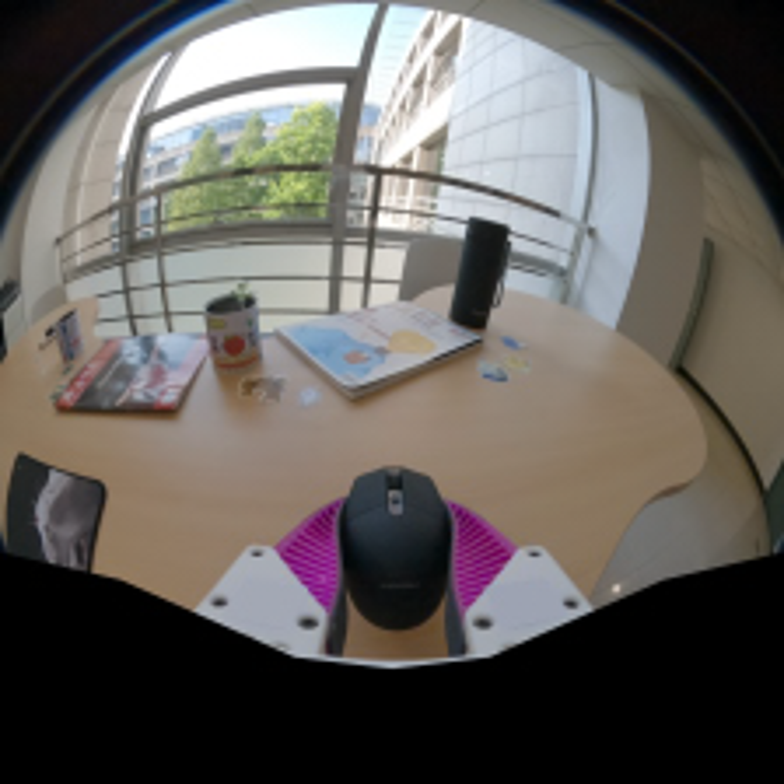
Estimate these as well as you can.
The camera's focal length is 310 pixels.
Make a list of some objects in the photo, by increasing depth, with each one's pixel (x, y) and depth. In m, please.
white mug: [236, 344]; 0.336 m
small sticker: [271, 390]; 0.340 m
small sticker: [250, 386]; 0.340 m
small sticker: [309, 397]; 0.340 m
illustrated book: [362, 351]; 0.417 m
small sticker: [488, 369]; 0.447 m
small sticker: [512, 362]; 0.480 m
black cylindrical speaker: [484, 250]; 0.485 m
gray chair: [428, 264]; 1.192 m

